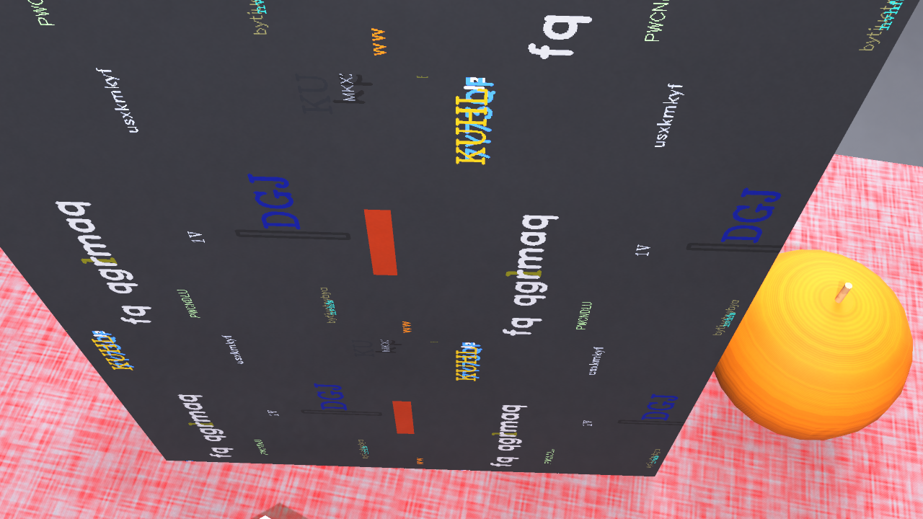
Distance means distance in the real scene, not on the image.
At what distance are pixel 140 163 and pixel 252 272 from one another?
4.8 cm

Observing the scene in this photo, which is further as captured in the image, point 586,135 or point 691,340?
point 691,340

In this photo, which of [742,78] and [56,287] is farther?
[56,287]

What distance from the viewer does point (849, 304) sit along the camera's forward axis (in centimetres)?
32.2

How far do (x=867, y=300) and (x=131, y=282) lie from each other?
0.821ft

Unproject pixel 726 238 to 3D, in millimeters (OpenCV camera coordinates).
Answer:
(64, -5, 215)

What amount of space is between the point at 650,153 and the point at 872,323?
174 mm

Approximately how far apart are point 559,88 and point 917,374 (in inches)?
11.22

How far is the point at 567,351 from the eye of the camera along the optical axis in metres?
0.267

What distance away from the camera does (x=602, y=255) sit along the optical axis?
223 mm

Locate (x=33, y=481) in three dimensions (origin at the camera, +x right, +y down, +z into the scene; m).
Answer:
(-0.170, 0.088, 0.355)

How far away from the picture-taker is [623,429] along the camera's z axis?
12.47 inches

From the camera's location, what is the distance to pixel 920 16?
1.491 m

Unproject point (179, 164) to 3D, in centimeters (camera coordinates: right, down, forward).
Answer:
(-6.2, -2.1, 19.8)

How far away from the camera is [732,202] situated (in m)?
0.203

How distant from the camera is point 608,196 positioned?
0.202m

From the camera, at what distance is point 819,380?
0.318m

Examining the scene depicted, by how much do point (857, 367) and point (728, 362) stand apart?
1.77 inches

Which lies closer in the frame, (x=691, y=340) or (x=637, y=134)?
(x=637, y=134)

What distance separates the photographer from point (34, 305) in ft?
1.308

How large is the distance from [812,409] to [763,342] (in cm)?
2.9
